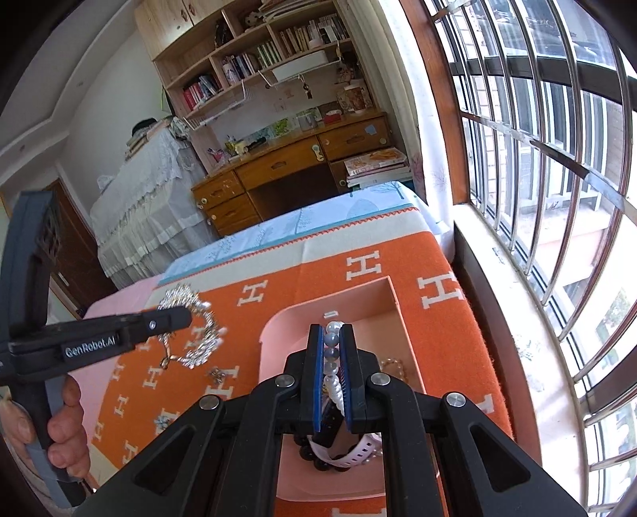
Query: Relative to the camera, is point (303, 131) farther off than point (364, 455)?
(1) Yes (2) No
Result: 1
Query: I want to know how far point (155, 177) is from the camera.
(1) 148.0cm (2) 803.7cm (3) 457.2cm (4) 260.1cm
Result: 1
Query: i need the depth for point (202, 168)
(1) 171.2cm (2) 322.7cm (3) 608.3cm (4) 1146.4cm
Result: 1
